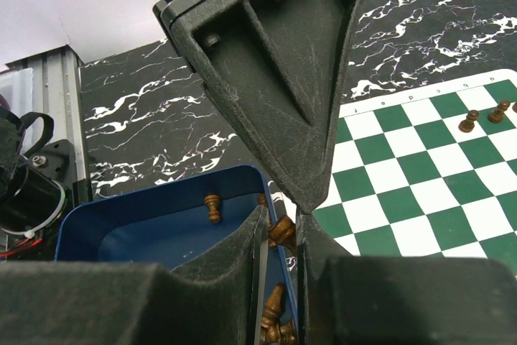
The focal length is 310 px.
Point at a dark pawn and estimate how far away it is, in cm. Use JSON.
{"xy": [497, 115], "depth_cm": 35.8}
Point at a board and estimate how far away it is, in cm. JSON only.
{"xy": [484, 193], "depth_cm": 31.4}
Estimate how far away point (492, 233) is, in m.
0.293
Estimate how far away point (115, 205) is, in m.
0.288
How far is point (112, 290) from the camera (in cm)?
3.2
